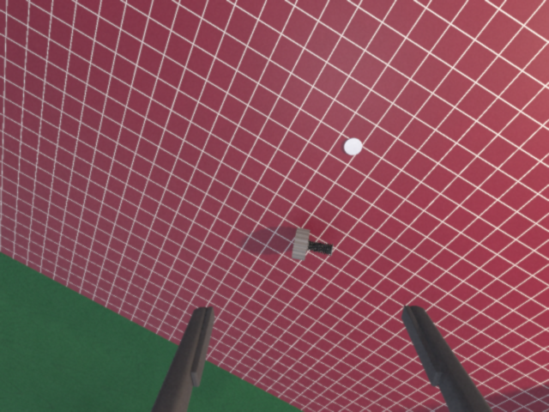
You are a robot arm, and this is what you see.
**Question:** How far forward along the gripper's pointing direction does the bolt sit relative to the gripper's fingertips? Roughly is fine.
**Answer:** Around 8 inches

**Question:** Estimate the gripper-frame move that brings the fingertips to the point at (x=260, y=79). Roughly is fine.
**Answer:** 1 inch left; 2 inches up; 10 inches forward

**Question:** To point the jaws dead-on at the point at (x=328, y=32), how much should they move horizontally and vertically in the tool frame? Roughly is fine.
**Answer:** 1 inch right; 4 inches up

**Question:** If we only count the gripper's forward direction, how far is the coin from the fingertips? Roughly is fine.
**Answer:** Around 9 inches

